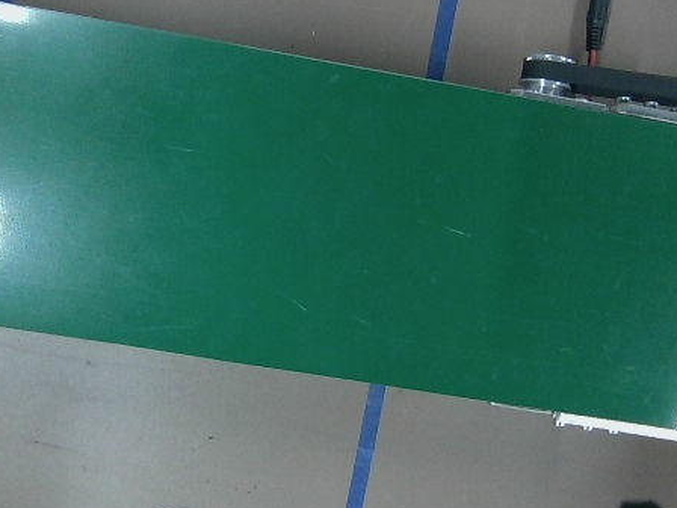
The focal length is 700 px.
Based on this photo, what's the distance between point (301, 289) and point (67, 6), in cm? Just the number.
20.7
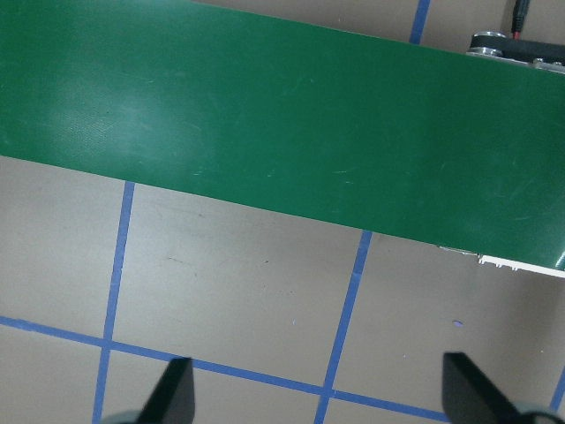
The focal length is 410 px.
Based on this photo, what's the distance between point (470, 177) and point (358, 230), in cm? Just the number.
12.0
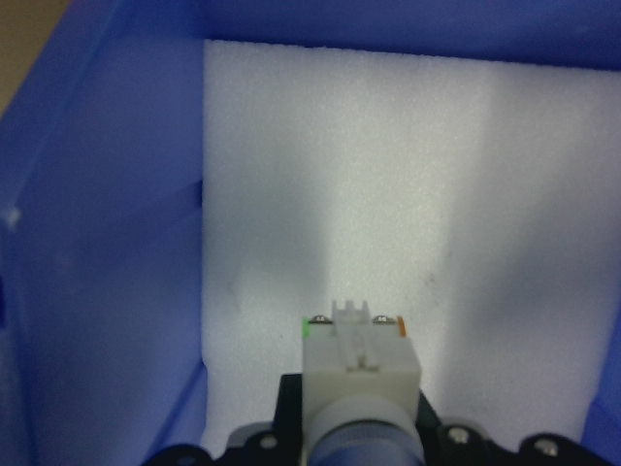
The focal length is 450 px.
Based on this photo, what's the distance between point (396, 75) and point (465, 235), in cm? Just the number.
8.1
